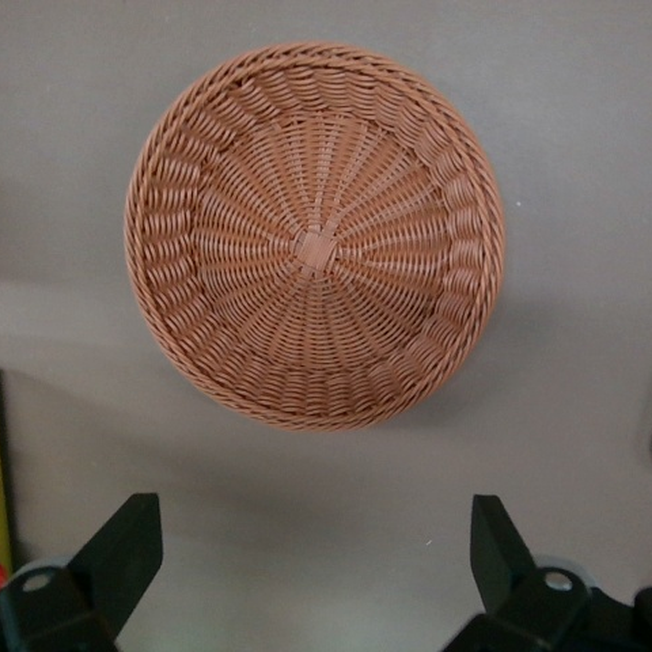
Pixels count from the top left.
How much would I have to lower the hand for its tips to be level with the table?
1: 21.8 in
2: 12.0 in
2
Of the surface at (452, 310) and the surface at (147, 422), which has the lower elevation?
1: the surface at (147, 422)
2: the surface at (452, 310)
1
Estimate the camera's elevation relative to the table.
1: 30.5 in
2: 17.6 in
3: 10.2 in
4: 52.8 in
2
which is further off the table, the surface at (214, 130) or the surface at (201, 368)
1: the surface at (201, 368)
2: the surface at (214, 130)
1
